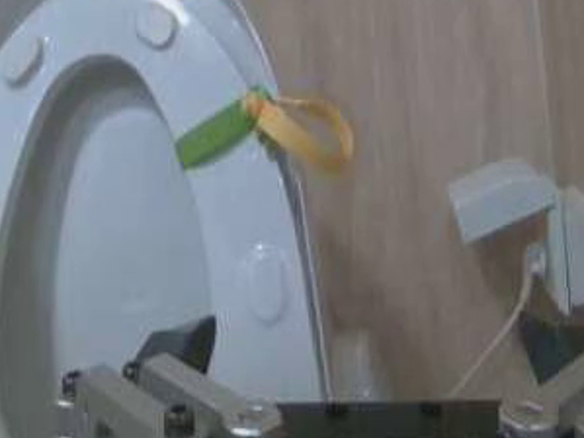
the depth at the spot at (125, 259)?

619mm

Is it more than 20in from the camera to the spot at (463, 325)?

yes

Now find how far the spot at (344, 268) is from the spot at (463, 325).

165mm

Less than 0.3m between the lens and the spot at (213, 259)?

no

